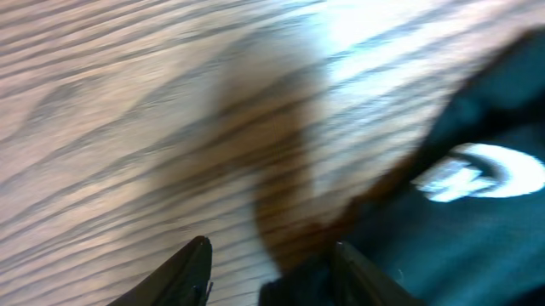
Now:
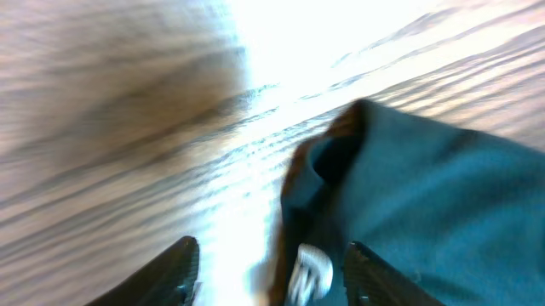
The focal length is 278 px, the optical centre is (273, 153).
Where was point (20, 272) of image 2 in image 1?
[103, 246]
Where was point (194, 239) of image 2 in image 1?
on the gripper
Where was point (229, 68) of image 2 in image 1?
[288, 43]
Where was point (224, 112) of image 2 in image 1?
[284, 91]
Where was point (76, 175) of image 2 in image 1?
[145, 157]
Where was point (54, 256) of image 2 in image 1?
[128, 234]
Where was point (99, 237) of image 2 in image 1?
[164, 219]
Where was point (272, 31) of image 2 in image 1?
out of view
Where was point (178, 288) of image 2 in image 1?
on the gripper
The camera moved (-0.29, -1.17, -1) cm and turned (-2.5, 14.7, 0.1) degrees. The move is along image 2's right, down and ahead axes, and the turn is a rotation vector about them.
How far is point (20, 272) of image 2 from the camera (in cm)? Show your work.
Match in image 1: (103, 246)
Lens distortion: small
Without the rotation = (103, 246) rotated by (2.5, -14.7, -0.1) degrees = (-12, 253)
Disparity in x = -12 − 20 = -32 px
Pixels from centre = -12 − 273 = -285 px
Depth = (focal length × move right − pixels from centre × move ahead) ÷ disparity = (278 × (-0.29) − (-285) × (-1)) ÷ (-32) = (-80.62 − 285) ÷ (-32) = -365.62 ÷ (-32) = 11.4 cm
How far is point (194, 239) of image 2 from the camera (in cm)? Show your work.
Match in image 1: it moves with the camera, so can't triangulate
Depth ≈ 9.2 cm
